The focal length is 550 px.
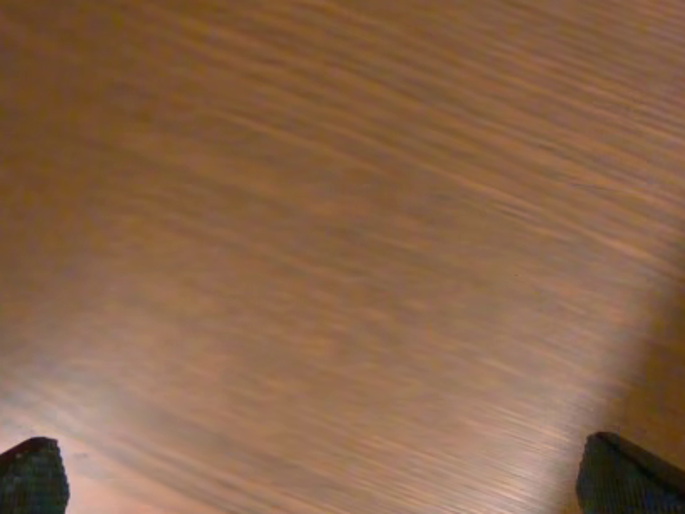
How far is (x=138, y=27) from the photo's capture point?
0.708 ft

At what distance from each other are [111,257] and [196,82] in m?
0.081

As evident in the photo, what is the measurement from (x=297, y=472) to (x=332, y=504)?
0.068 ft

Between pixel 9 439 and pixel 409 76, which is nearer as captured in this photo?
pixel 409 76

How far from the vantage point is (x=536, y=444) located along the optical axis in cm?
22.2

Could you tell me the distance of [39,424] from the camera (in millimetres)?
242

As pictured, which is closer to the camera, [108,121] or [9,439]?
[108,121]

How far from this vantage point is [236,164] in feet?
0.719

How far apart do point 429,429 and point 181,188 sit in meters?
0.143

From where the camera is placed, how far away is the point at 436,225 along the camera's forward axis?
8.45 inches

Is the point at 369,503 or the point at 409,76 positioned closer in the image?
the point at 409,76

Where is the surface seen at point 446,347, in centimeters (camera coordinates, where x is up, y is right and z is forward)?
(-3.7, 4.2, 22.0)

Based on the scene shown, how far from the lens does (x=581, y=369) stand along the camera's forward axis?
0.216 metres

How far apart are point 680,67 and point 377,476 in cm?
19.6

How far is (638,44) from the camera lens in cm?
20.0

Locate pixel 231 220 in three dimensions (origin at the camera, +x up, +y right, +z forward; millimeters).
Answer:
(15, -45, 222)

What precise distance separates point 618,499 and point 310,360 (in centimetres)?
15.3

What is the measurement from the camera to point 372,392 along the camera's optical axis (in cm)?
22.5

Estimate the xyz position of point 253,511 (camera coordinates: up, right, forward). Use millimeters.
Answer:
(-113, -40, 237)

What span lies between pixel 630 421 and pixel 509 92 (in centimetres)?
13.8

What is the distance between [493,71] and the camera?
8.10 inches
